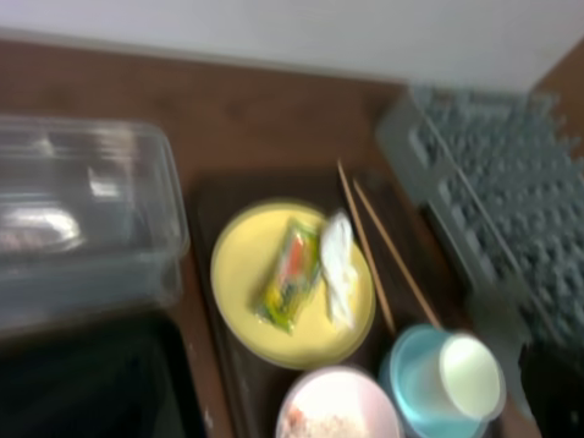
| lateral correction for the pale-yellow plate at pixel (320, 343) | left |
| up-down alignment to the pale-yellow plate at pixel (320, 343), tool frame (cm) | down: 23 |
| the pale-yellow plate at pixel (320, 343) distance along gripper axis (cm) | 25 |
